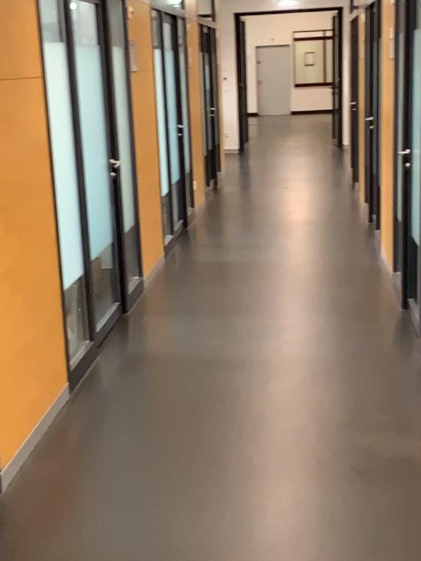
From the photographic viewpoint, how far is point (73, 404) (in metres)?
4.50

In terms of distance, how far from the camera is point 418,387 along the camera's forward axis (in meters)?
4.55

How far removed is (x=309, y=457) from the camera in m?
3.82

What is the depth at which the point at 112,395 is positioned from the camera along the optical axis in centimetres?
461

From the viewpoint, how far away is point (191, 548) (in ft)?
10.3

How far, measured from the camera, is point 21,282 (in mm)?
4029

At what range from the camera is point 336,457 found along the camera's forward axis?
3.81 metres

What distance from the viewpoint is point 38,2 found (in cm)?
452
